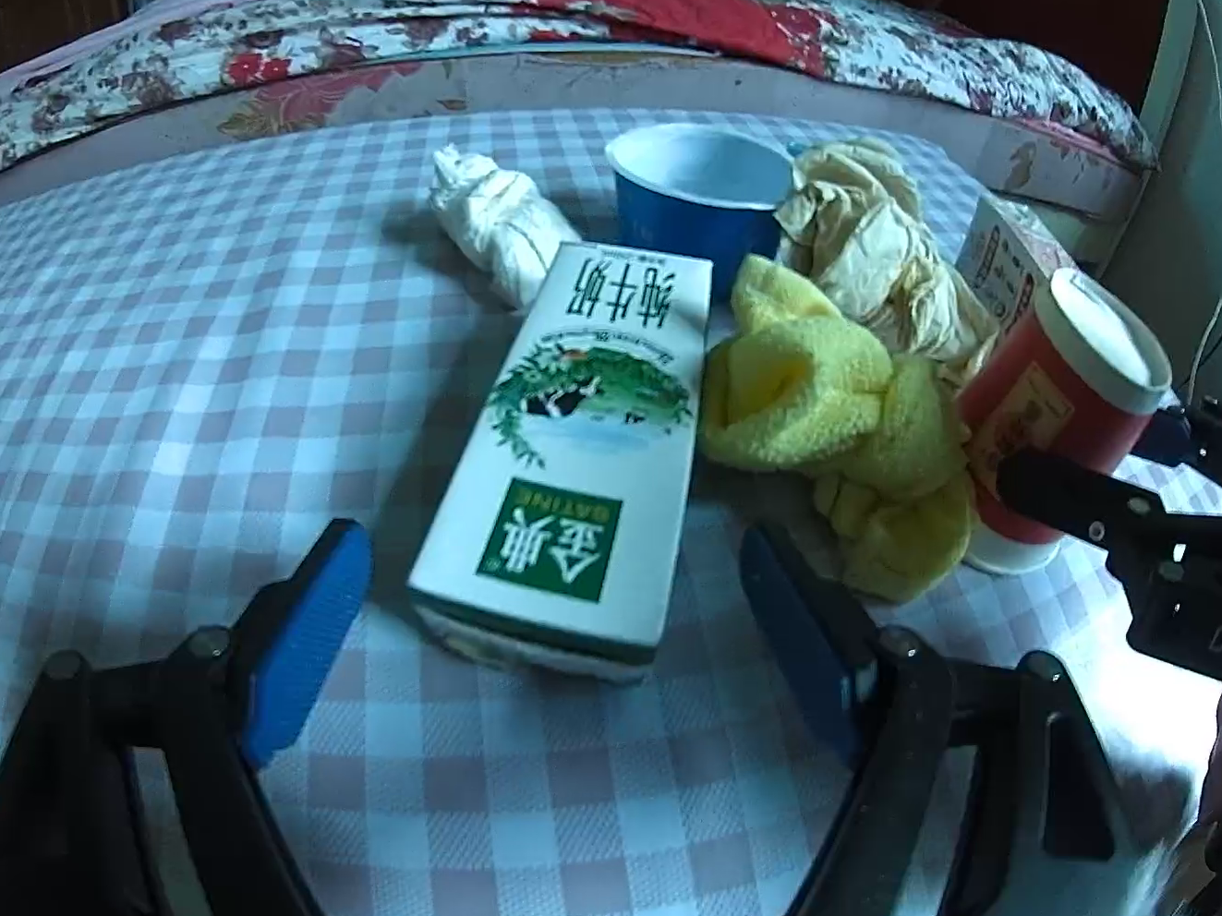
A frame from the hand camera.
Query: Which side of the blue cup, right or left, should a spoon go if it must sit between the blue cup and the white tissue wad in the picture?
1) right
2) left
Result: 2) left
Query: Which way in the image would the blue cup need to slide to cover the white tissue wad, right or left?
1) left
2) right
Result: 1) left
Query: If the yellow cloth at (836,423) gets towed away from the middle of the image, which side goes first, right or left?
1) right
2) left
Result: 1) right
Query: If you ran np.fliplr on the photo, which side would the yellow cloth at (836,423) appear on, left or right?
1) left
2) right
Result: 1) left
